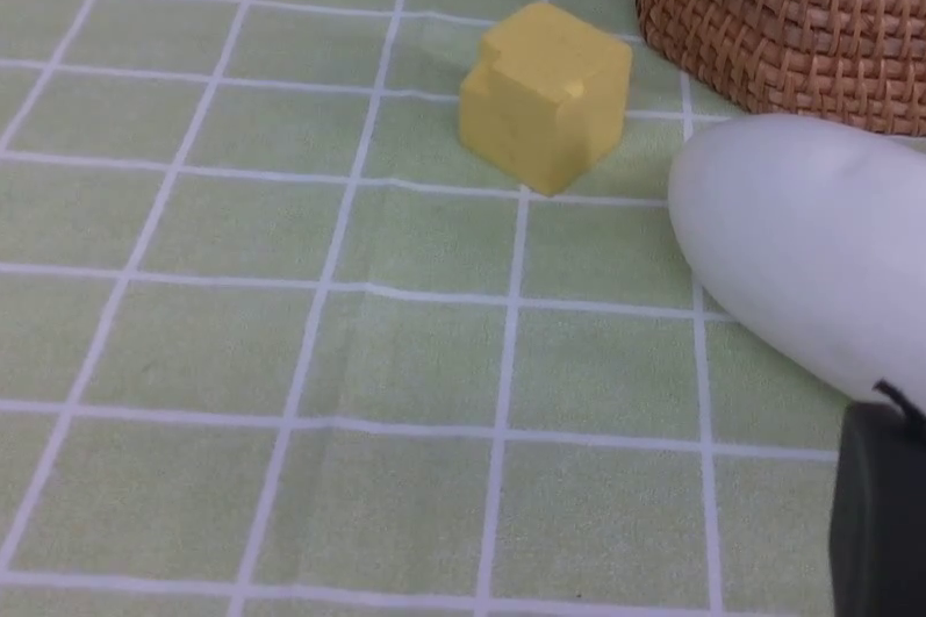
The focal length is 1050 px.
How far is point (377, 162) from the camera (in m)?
0.293
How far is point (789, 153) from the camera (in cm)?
23.4
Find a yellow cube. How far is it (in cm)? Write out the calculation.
Pixel: (543, 92)
Endpoints: (507, 173), (585, 23)
Span in the image = √((585 - 507)² + (173 - 23)²) = 169 px
True span ≈ 4.6 cm
Depth = focal length × true span / span in the image = 1050 × 4.6 / 169 = 28.6 cm
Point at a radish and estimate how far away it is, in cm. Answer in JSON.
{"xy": [899, 272], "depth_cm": 21.5}
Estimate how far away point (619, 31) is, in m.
0.347
